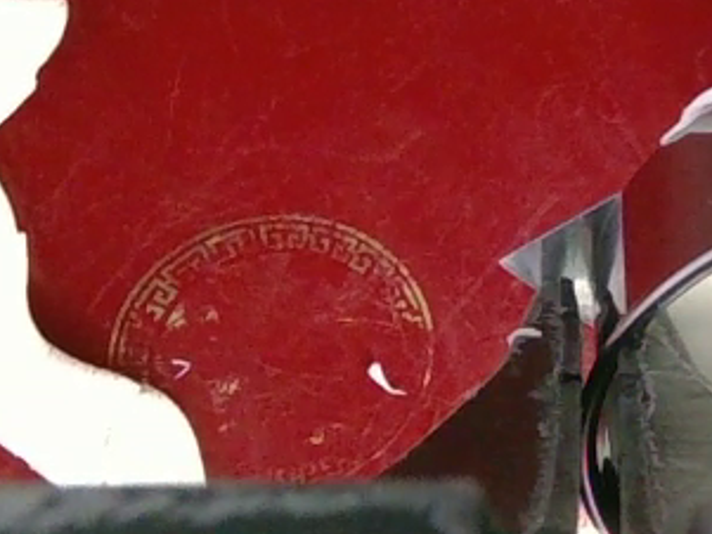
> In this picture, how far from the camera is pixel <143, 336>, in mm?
239 millimetres, roughly.
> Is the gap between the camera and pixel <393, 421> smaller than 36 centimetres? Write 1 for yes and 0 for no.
1
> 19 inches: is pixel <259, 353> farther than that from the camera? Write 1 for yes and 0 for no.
0
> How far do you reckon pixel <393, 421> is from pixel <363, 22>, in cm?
Straight line: 9.6 centimetres.
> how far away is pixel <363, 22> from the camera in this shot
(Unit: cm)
Close to 22.0 centimetres.
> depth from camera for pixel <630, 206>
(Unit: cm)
13.2 centimetres.
